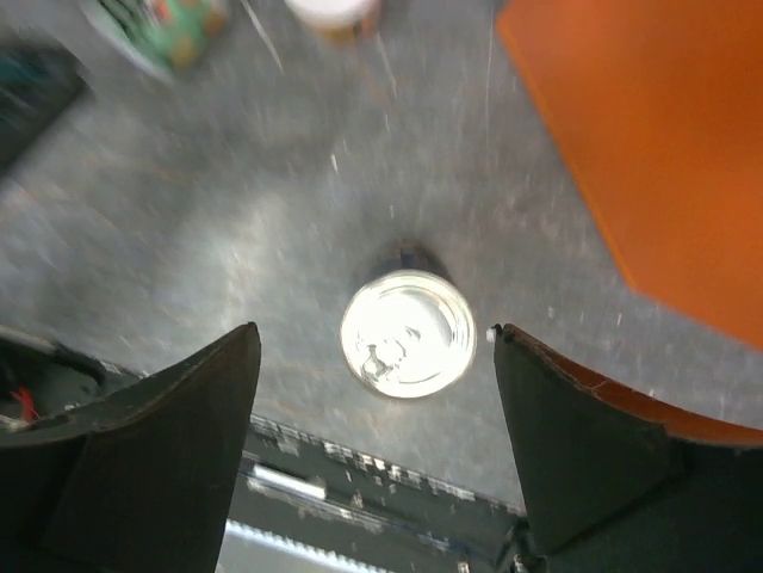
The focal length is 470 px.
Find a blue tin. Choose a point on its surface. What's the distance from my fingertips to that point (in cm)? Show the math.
Where the fingertips would meet: at (375, 340), depth ≈ 14.9 cm
Blue tin: at (405, 336), depth ≈ 29.3 cm
Forward = object depth − fingertip depth = 29.3 − 14.9 = 14.4 cm
Right of the fingertips ≈ 1.7 cm
Down from the fingertips ≈ 1.3 cm
Distance = √(forward² + right² + down²) = √(14.4² + 1.7² + 1.3²) = 14.6 cm
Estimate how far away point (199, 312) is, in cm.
40.4
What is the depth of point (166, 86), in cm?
36.1
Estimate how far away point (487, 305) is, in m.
0.397
